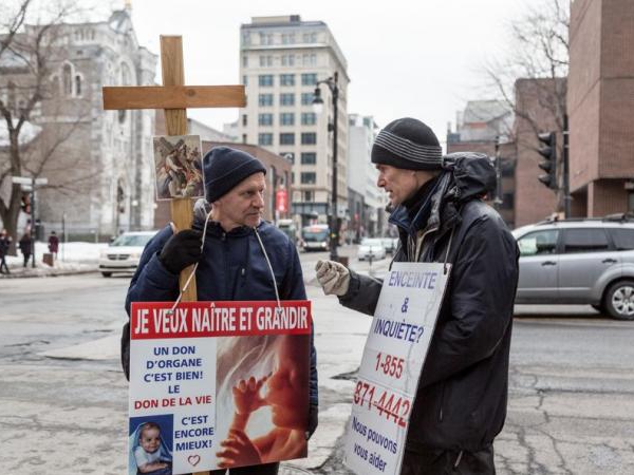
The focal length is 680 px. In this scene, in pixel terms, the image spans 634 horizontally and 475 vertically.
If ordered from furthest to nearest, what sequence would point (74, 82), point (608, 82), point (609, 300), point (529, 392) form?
point (74, 82)
point (608, 82)
point (609, 300)
point (529, 392)

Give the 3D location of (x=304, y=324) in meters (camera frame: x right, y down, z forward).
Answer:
(-0.05, 0.36, 2.77)

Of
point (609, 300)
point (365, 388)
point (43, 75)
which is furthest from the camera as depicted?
point (43, 75)

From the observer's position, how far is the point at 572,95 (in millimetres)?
30114

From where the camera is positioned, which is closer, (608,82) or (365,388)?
(365,388)

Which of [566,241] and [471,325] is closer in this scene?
[471,325]

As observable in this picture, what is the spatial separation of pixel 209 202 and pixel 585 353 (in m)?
7.59

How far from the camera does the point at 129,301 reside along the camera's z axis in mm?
2765

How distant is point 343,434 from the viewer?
509cm

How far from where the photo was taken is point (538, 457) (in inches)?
186

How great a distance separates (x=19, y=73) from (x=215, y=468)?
54.6 metres

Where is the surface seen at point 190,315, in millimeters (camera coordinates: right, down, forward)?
(-485, 298, 2596)

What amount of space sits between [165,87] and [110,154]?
63.8 metres

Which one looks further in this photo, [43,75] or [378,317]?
[43,75]

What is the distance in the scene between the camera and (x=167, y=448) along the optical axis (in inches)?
101

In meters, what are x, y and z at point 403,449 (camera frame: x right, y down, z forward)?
(0.30, 0.74, 2.37)

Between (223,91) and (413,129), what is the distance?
81 cm

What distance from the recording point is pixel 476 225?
237cm

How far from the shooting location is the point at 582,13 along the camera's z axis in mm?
26814

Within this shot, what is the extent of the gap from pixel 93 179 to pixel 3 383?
1784 inches

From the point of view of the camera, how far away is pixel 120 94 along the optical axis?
9.16 feet

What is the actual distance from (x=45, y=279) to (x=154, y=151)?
2455 centimetres

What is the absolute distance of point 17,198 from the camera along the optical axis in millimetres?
34921
